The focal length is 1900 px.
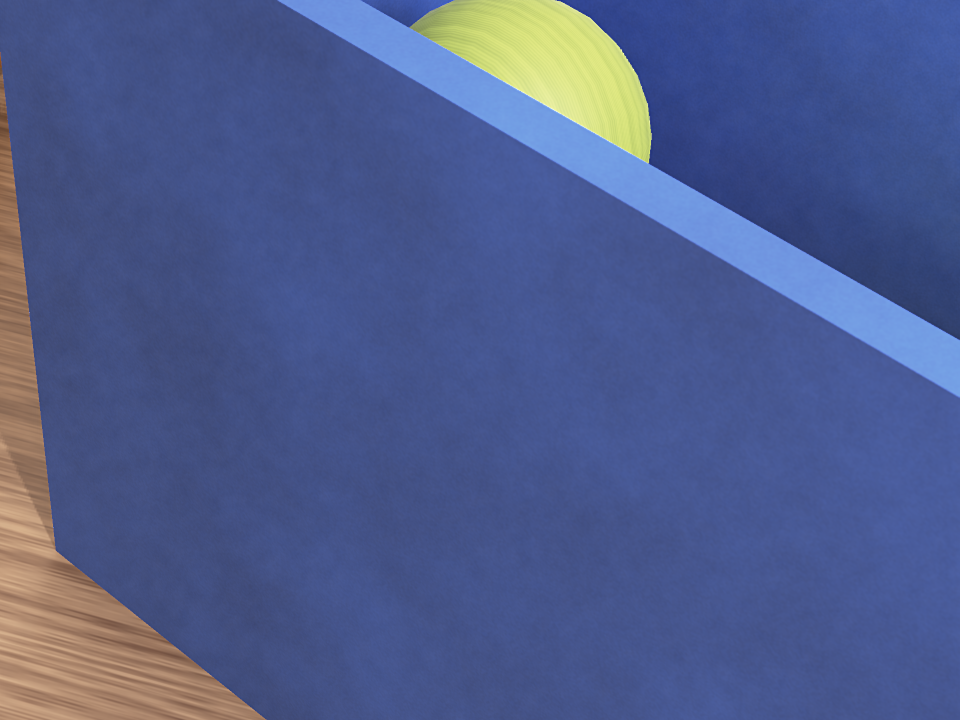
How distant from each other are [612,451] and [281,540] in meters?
0.122

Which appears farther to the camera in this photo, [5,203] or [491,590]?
[5,203]

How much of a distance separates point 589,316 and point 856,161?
215 millimetres

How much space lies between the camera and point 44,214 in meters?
0.429

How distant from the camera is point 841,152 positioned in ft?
1.695

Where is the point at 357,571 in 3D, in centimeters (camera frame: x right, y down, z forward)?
(-2.7, 4.7, 41.8)

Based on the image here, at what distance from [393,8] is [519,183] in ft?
0.629

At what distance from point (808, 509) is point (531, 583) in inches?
3.17

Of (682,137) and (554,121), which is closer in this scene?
(554,121)

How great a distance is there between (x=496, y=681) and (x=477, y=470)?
59 millimetres

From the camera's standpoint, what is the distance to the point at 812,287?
0.292 meters

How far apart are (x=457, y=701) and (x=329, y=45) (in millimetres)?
158

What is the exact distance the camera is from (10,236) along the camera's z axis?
2.006ft

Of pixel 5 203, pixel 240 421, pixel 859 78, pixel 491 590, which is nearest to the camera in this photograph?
pixel 491 590

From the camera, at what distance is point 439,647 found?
0.412 m

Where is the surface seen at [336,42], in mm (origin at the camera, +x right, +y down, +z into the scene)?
(-25, -55, 329)

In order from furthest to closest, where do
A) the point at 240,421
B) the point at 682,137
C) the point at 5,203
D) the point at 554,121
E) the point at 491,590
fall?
the point at 5,203 > the point at 682,137 > the point at 240,421 > the point at 491,590 > the point at 554,121

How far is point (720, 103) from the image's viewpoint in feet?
1.760

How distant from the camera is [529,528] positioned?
0.366 meters

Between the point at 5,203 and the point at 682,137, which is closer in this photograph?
the point at 682,137

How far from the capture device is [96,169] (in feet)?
1.326

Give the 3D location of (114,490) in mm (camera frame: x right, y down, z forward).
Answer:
(-92, 33, 478)

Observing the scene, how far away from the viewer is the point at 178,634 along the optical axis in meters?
0.497
